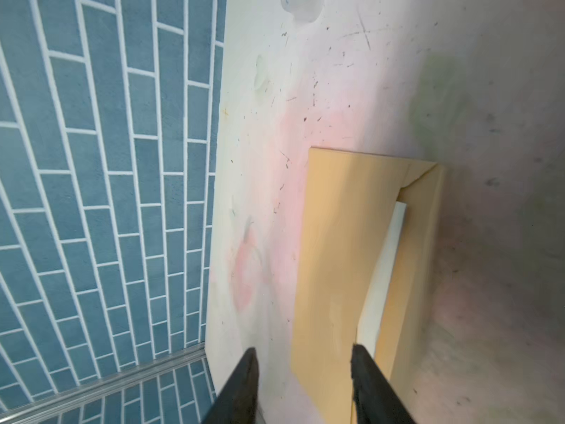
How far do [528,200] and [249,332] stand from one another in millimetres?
371

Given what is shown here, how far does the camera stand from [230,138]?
392 mm

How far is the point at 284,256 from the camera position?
0.853 feet

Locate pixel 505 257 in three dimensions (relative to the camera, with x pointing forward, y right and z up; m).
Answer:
(0.092, 0.094, -0.018)

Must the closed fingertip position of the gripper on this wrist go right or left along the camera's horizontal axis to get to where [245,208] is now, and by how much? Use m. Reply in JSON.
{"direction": "left", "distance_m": 0.058}

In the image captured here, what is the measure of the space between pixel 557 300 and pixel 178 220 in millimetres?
566

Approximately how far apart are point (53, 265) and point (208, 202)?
29.0 cm

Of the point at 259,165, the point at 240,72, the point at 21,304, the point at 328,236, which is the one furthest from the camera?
the point at 21,304

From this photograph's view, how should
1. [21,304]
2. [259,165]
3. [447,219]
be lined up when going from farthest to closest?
[21,304]
[259,165]
[447,219]

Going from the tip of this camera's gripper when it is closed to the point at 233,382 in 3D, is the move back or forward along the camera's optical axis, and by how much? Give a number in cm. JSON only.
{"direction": "back", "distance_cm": 1.8}

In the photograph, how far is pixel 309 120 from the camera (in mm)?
206

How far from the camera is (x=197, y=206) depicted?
1.789ft

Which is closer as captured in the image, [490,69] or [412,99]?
[490,69]

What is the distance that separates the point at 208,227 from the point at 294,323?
1.290 feet

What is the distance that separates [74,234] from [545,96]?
60.9 cm

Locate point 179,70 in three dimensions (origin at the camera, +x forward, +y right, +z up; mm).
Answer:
(411, -164, 212)

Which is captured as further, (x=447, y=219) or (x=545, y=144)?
(x=447, y=219)

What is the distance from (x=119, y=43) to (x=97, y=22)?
27mm

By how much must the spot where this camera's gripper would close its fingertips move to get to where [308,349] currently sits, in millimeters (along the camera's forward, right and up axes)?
(135, 19, -72)

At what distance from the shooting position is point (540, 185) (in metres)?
0.082

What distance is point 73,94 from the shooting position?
1.224 ft

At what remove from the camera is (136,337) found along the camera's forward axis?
650 millimetres

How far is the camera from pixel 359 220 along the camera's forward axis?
6.34 inches

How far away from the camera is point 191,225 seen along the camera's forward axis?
0.562 metres

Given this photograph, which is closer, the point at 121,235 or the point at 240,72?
the point at 240,72

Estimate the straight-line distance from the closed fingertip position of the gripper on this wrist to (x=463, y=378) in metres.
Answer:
0.086

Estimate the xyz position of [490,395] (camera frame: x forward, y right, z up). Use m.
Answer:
(0.097, 0.095, -0.078)
